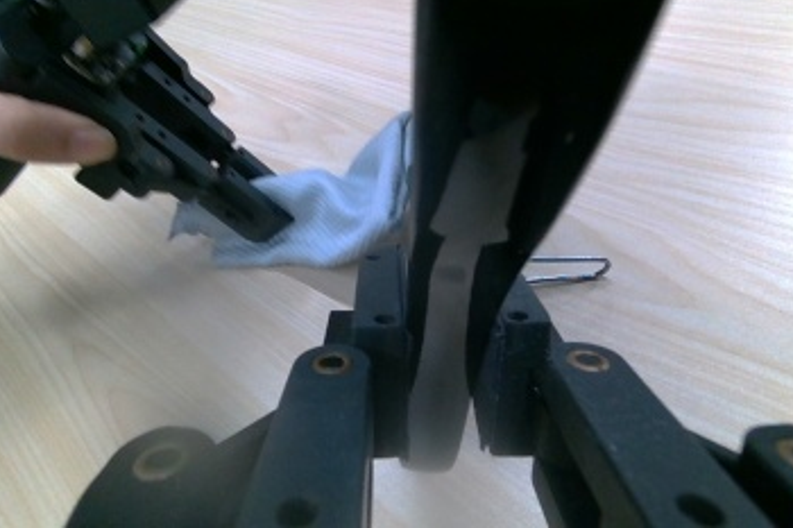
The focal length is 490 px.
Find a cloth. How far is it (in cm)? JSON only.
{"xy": [345, 207], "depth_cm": 23.1}
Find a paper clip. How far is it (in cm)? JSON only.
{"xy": [581, 277], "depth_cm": 21.2}
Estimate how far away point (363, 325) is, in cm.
7.7
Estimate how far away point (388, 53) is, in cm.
35.9
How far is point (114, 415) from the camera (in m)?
0.21
